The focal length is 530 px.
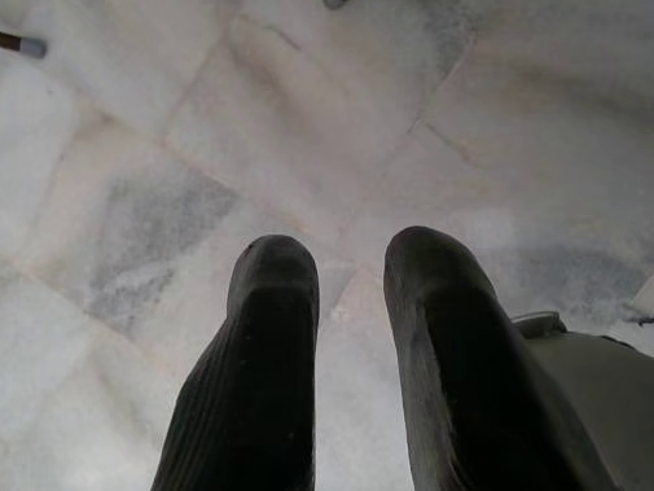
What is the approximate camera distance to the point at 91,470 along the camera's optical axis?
712 millimetres

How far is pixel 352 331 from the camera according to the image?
2.115 feet

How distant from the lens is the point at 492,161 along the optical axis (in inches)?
24.19

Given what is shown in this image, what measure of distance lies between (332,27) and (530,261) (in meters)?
0.363

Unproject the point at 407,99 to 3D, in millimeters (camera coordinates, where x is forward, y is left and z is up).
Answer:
(627, -95, 174)

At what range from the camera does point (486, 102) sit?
2.012 ft

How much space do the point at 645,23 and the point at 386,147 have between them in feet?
1.024

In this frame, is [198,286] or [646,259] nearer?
[646,259]

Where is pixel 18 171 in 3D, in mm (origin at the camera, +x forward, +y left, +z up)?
(721, 428, 103)

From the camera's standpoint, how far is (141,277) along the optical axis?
69.0cm

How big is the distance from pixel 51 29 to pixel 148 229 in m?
0.312

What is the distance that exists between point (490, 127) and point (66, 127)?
1.800 ft

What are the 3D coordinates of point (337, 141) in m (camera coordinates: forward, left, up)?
(0.641, -0.012, 0.126)

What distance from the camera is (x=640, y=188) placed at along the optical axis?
59.1 centimetres

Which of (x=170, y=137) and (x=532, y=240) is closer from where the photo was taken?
(x=532, y=240)

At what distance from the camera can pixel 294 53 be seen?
2.121 feet

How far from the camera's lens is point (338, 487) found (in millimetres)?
647

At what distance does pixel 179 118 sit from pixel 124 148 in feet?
0.279

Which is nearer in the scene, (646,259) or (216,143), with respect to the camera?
(646,259)

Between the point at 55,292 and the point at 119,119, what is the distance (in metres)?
0.251

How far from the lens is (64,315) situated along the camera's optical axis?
0.713m
